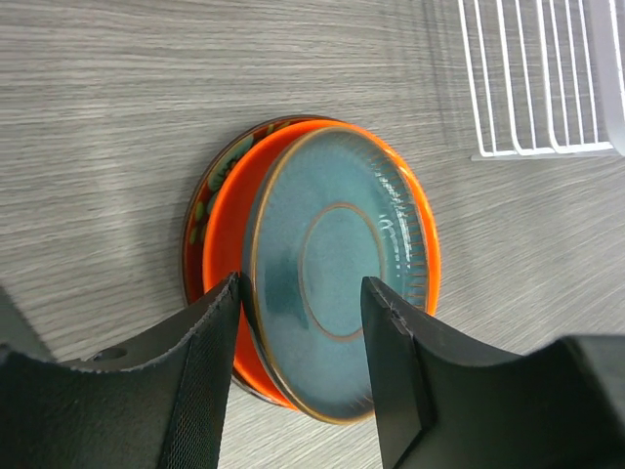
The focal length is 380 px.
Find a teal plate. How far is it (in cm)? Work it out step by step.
Position in the image: (333, 222)
Edges: (335, 127), (335, 422)
Apparent size = 422 - 127 = 295 px
Real size ≈ 13.4 cm
Depth = focal length * real size / apparent size = 380 * 13.4 / 295 = 17.3 cm
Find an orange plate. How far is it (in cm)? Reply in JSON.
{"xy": [222, 256], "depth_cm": 16.3}
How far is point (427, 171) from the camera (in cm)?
28.3
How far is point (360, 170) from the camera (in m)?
0.20
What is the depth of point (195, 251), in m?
0.17
